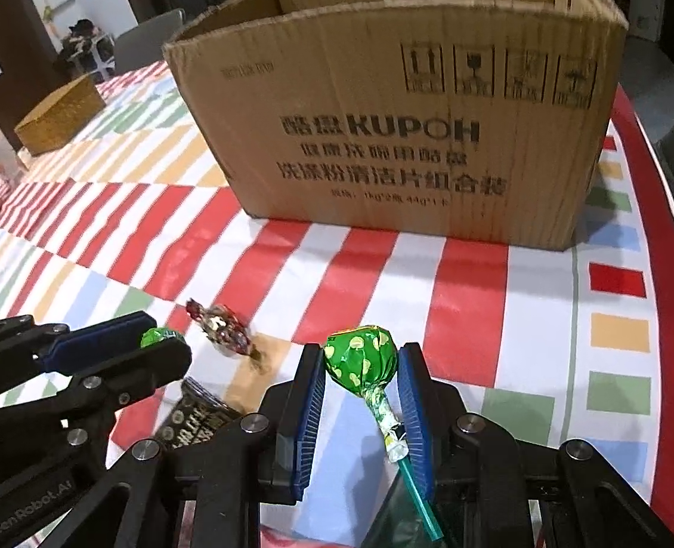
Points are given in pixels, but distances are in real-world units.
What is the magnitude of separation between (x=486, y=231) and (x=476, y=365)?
8.2 cm

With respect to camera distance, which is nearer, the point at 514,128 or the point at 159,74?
the point at 514,128

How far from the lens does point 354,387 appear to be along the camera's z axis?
117mm

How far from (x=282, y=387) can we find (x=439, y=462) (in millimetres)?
48

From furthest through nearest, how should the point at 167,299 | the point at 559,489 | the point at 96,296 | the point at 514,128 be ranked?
the point at 96,296
the point at 167,299
the point at 514,128
the point at 559,489

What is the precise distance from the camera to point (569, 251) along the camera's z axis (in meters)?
0.20

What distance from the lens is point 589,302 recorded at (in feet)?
0.58

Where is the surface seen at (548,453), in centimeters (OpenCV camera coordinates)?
(4.9, 4.3, 6.9)

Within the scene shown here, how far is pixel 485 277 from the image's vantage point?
0.20 metres

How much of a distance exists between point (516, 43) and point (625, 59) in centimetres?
280.8

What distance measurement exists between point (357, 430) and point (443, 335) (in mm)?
68

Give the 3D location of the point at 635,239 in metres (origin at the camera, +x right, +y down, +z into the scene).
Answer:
(0.202, -0.021, 0.189)

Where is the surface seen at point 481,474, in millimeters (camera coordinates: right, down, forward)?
(29, 42, 63)

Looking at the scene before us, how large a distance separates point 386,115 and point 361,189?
58 millimetres

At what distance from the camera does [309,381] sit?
101 mm

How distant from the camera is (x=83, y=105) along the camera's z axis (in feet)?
1.97

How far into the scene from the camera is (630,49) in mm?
1709

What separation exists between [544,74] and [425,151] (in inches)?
2.85

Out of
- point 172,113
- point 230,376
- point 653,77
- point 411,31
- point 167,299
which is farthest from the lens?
point 653,77

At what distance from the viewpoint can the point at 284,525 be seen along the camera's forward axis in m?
0.15

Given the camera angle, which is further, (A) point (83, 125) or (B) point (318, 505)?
(A) point (83, 125)

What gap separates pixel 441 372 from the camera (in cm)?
18.1

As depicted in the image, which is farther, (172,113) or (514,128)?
(172,113)
